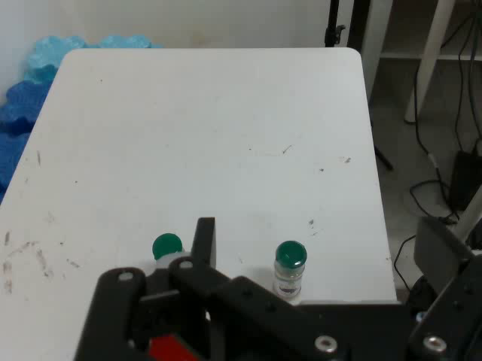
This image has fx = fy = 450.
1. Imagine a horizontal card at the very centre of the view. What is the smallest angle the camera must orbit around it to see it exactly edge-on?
54°
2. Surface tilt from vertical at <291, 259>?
80°
